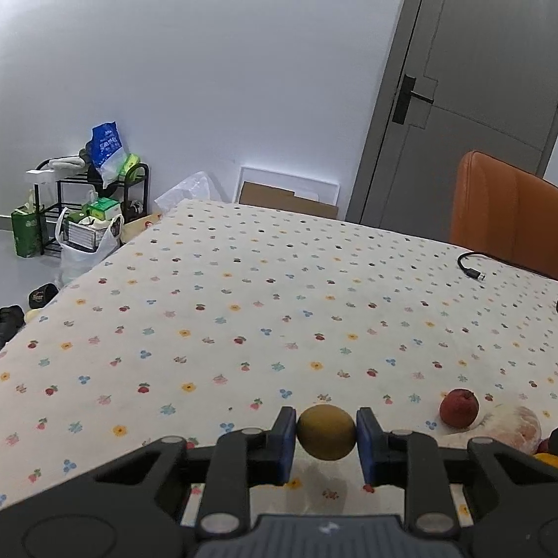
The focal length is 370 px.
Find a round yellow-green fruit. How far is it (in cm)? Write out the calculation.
Location: (326, 433)
Opposite edges: (326, 404), (326, 461)
Apparent size = 461 - 404 = 57 px
Real size ≈ 2.2 cm
Depth = focal length * real size / apparent size = 370 * 2.2 / 57 = 14.3 cm
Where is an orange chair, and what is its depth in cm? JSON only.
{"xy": [520, 217], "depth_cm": 66.7}
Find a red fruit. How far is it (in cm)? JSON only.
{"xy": [459, 407], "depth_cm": 20.7}
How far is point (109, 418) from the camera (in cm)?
15.9
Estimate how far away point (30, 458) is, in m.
0.123
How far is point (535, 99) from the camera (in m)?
1.264
